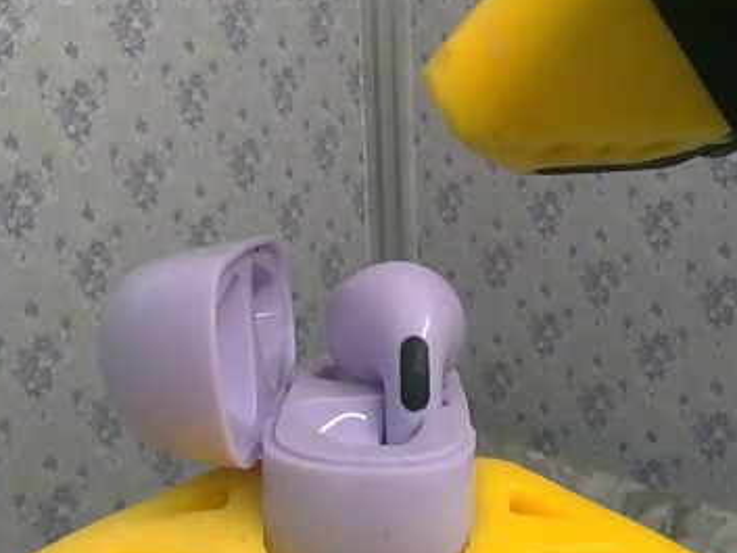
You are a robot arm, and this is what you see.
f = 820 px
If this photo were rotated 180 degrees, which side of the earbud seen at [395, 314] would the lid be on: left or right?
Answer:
right
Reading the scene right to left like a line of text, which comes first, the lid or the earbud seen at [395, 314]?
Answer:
the earbud
